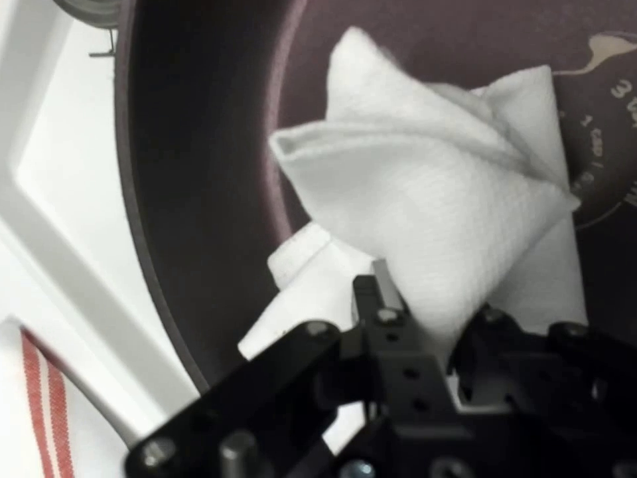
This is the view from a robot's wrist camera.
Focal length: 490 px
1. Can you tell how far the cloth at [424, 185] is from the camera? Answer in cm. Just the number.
13.6
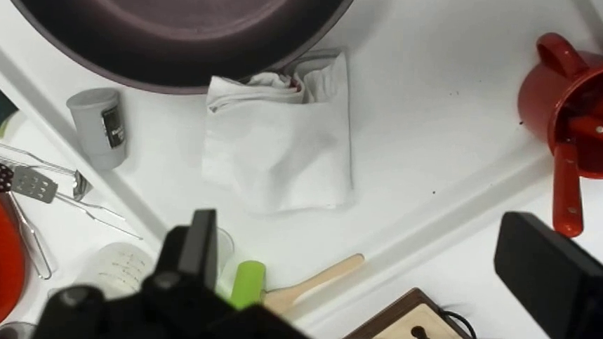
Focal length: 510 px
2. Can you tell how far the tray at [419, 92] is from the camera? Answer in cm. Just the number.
46.9
